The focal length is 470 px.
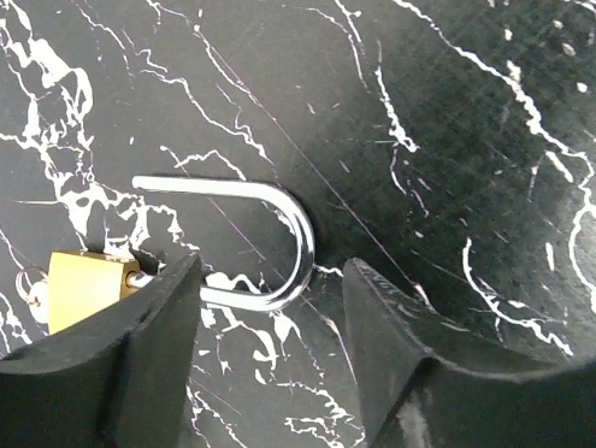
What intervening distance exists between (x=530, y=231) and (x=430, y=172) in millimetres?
32

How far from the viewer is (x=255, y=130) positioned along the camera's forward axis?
16.5 centimetres

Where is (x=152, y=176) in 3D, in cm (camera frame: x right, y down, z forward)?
(-6.0, -2.0, 19.0)

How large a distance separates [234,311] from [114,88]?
105mm

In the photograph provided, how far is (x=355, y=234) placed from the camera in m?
0.155

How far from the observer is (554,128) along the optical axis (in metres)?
0.125

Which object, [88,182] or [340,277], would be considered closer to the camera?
[340,277]

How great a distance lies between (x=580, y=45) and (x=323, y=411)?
138 millimetres

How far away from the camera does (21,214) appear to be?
234 millimetres

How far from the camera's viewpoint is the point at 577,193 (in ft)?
0.410

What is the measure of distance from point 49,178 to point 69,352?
6.93 inches

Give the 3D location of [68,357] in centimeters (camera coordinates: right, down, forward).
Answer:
(-3.3, 1.9, 6.7)

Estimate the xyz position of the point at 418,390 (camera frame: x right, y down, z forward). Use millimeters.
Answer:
(18, 24, 70)

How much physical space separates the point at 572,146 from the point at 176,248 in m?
0.141

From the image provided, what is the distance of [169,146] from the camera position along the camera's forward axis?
7.24 inches

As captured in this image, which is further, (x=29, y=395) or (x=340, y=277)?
(x=340, y=277)

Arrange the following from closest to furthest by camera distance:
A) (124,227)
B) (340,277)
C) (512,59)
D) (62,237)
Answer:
(512,59)
(340,277)
(124,227)
(62,237)

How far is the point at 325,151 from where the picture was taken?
15.5 cm

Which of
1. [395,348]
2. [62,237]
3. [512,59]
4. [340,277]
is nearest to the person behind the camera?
[395,348]

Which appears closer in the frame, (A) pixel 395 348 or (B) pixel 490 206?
(A) pixel 395 348

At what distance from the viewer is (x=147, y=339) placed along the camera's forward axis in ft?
0.274

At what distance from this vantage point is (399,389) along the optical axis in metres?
0.081

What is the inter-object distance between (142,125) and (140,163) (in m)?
0.016
